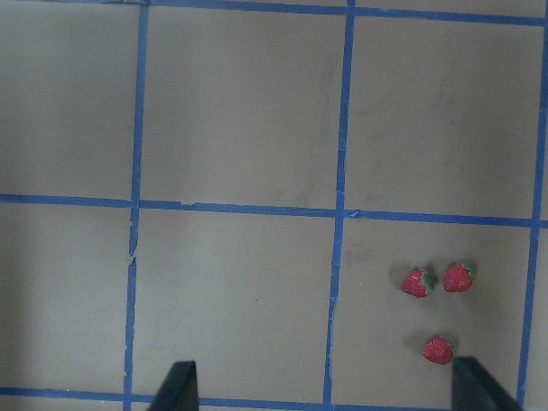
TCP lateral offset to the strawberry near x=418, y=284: Right: 13 centimeters.
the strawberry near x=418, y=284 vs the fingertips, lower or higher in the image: Higher.
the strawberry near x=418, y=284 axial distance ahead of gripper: 31 centimeters.
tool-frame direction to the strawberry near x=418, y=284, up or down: Down.
